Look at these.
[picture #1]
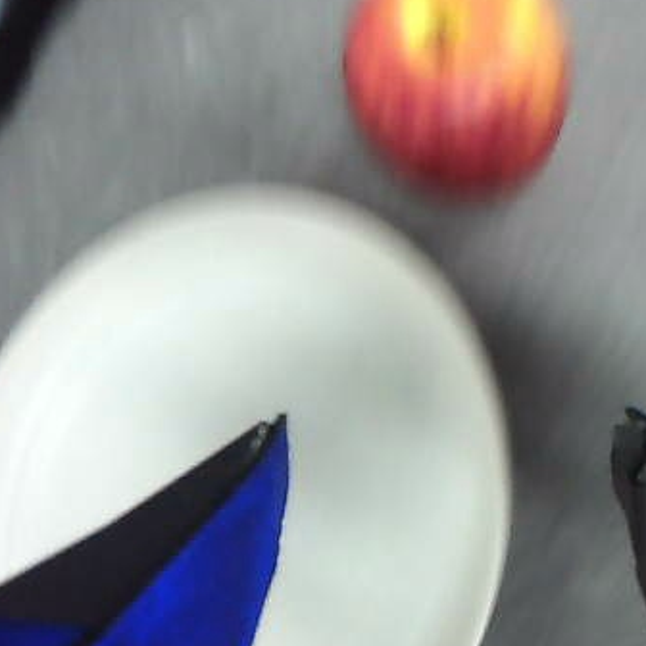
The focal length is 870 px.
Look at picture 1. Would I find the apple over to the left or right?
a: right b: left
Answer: a: right
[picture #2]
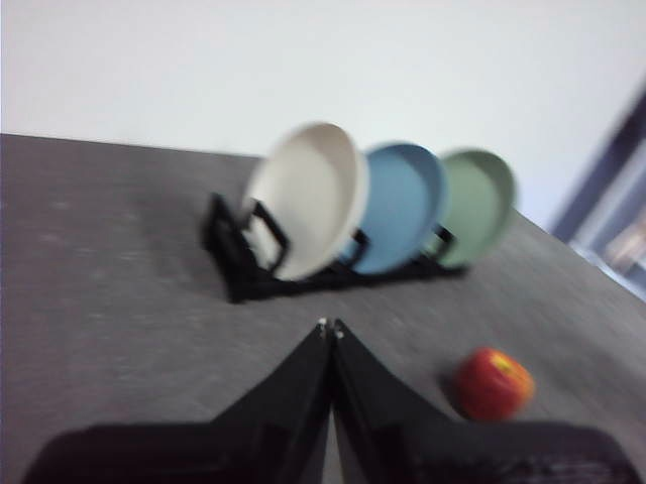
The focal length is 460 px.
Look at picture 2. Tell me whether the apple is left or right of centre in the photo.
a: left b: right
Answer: b: right
